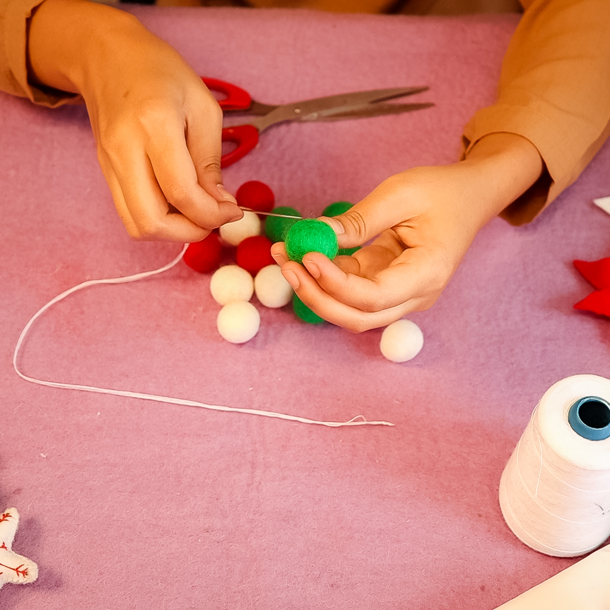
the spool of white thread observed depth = 0.610 m.
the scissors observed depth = 0.881 m.
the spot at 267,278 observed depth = 0.778 m.
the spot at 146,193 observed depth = 0.699 m.
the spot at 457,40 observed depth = 0.953 m.
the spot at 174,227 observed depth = 0.707 m.
